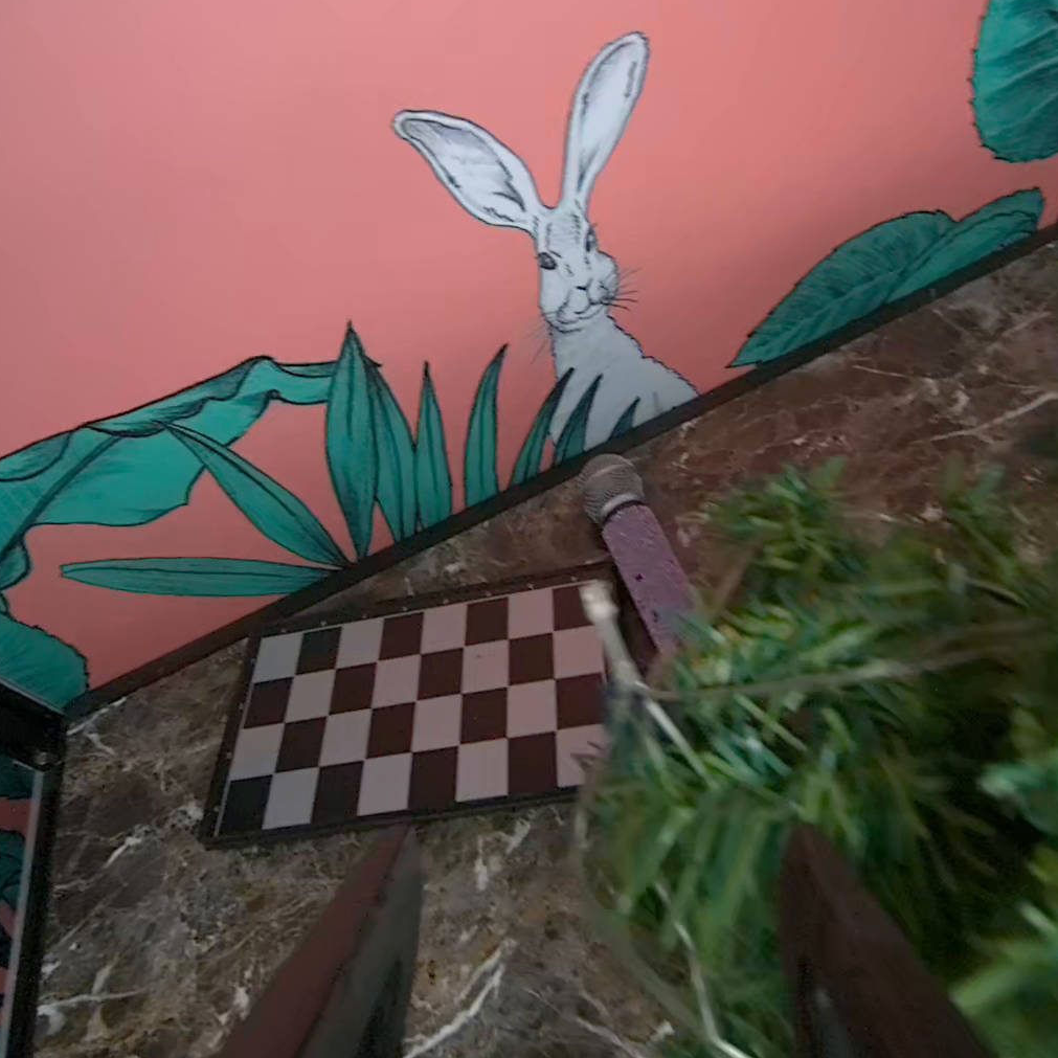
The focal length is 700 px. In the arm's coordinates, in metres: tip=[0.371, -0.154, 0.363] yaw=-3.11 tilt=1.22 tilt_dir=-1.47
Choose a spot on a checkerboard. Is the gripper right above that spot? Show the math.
Checkerboard: at (434, 710)
Going straight down, the gripper lands at: (650, 947)
Offset right in the picture ≈ -0.169 m
Offset up in the picture ≈ 0.176 m
Picture right, in the arm's axes = (cos(yaw), sin(yaw)) = (cos(-3.11), sin(-3.11)) = (-1.000, -0.032)
Picture up, in the arm's axes = (-sin(yaw), cos(yaw)) = (0.032, -1.000)
Move = offset right × picture right + offset up × picture up = -0.169 × (-1.000, -0.032) + 0.176 × (0.032, -1.000) = (0.175, -0.171) m
Goal = tip + move = (0.371, -0.154) + (0.175, -0.171) = (0.546, -0.325) m
Distance to move = √(0.175² + (-0.171)²) = 0.245 m
Lined up (within 0.02 m)? 0.245 ≥ 0.02, so no
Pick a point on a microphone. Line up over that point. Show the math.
Microphone: at (615, 500)
Going straight down, the gripper lands at: (650, 947)
Offset right in the picture ≈ -0.041 m
Offset up in the picture ≈ 0.306 m
Picture right, in the arm's axes = (cos(yaw), sin(yaw)) = (cos(-3.11), sin(-3.11)) = (-1.000, -0.032)
Picture up, in the arm's axes = (-sin(yaw), cos(yaw)) = (0.032, -1.000)
Move = offset right × picture right + offset up × picture up = -0.041 × (-1.000, -0.032) + 0.306 × (0.032, -1.000) = (0.051, -0.305) m
Goal = tip + move = (0.371, -0.154) + (0.051, -0.305) = (0.422, -0.459) m
Distance to move = √(0.051² + (-0.305)²) = 0.309 m
Already lined up (within 0.02 m)? 0.309 ≥ 0.02, so no
